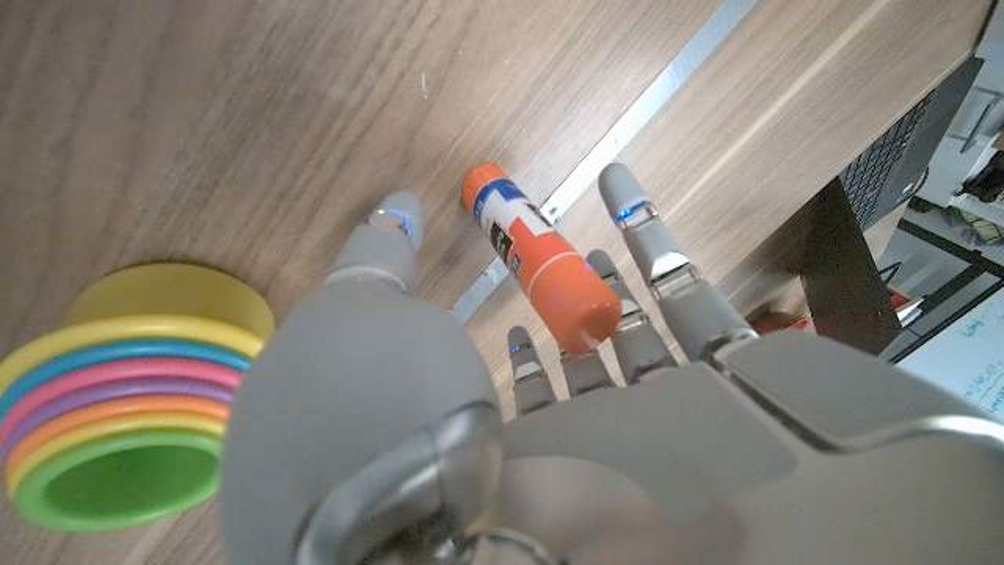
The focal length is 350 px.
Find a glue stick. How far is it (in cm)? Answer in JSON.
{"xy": [576, 305], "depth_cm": 11.4}
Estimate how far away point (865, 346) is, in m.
0.442
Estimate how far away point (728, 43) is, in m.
0.203
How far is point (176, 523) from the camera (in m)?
0.247
